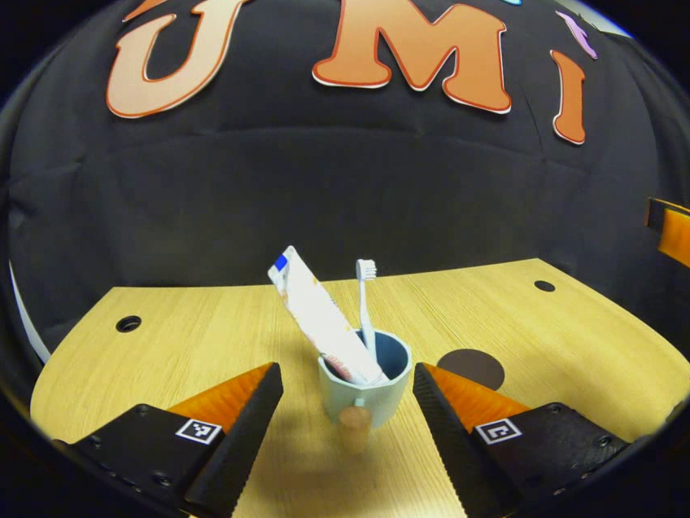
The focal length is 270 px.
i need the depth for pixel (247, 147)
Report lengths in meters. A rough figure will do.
Maybe 0.37 m.
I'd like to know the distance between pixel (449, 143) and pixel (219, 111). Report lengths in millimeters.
Just about 416 mm.
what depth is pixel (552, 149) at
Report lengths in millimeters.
Approximately 444 mm.
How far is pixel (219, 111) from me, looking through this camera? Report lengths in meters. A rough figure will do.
The camera is 0.32 m from pixel (219, 111).
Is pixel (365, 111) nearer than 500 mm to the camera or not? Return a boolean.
true
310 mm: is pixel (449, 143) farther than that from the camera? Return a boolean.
true
